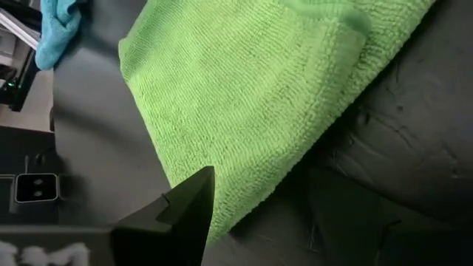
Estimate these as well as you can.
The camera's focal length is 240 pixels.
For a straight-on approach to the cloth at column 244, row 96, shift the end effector 0.7 cm left and 2.9 cm up.
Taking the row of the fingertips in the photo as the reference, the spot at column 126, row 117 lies above it.
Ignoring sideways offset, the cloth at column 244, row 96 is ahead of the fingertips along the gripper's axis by 3.2 cm.
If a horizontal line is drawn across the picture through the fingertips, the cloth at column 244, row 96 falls above it.
